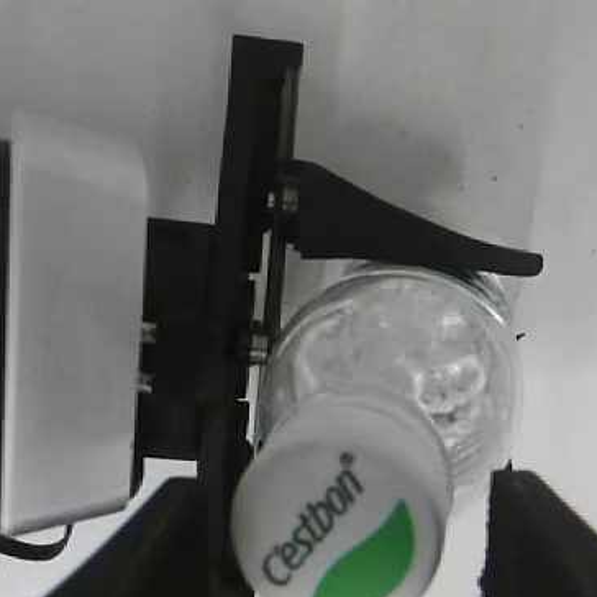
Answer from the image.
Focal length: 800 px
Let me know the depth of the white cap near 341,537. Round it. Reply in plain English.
12 cm or so.
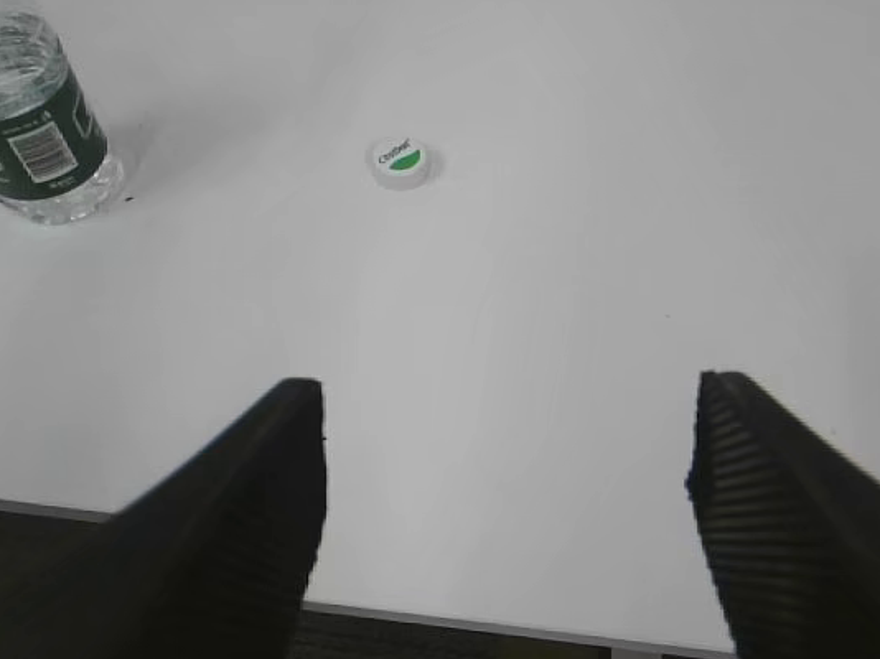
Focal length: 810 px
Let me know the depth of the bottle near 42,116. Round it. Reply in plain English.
36 cm or so.
